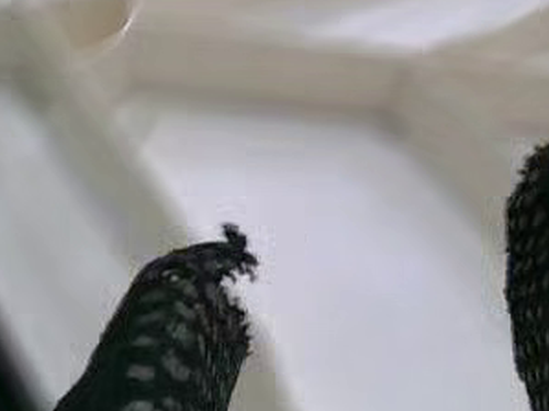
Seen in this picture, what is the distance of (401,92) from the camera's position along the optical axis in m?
0.217

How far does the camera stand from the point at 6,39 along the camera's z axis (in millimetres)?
194

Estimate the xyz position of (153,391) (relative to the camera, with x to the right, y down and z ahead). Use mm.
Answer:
(-11, 17, 67)

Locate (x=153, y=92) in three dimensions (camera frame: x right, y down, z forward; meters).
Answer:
(-0.032, -0.031, 0.202)

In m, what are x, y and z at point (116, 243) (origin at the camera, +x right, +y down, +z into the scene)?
(-0.036, 0.008, 0.171)

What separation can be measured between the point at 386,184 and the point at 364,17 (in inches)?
2.77

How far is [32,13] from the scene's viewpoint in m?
0.195

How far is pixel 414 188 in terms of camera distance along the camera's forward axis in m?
0.206

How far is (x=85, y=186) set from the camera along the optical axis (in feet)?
0.582

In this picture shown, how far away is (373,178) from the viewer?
0.205 metres

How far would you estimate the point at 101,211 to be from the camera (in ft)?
0.573

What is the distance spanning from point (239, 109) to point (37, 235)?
0.068m

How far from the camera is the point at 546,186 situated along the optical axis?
7.4 cm

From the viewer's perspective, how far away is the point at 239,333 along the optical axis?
9.0cm
